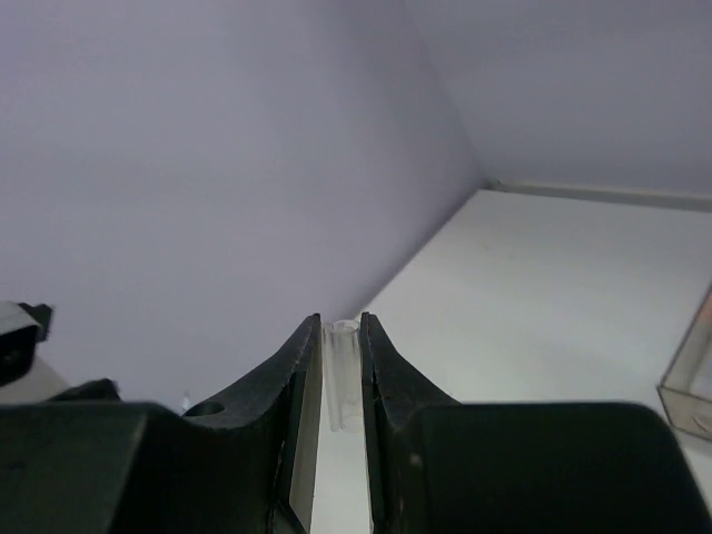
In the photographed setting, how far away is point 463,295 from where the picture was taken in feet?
2.123

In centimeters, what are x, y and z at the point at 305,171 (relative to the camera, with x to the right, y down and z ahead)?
(-8.2, -15.2, 68.3)

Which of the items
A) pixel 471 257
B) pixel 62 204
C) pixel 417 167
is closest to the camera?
pixel 62 204

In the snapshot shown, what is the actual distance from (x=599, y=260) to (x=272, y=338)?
1.610 feet

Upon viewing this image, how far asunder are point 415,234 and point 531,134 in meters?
0.257

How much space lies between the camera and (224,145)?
0.614 m

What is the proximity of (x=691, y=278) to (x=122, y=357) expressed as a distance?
28.02 inches

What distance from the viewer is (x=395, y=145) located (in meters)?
0.752

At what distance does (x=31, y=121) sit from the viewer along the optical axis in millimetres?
499

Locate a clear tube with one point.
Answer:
(340,372)

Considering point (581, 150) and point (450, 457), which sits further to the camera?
point (581, 150)

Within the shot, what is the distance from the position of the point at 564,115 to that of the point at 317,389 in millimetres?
626

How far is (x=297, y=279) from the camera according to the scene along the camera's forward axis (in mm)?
716

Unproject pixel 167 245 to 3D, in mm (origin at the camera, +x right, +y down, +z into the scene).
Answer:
(-263, -34, 605)

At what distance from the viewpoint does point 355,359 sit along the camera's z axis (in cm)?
15.2

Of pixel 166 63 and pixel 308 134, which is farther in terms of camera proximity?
pixel 308 134

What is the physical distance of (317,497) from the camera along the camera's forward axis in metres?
0.524

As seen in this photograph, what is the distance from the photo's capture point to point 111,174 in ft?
1.812
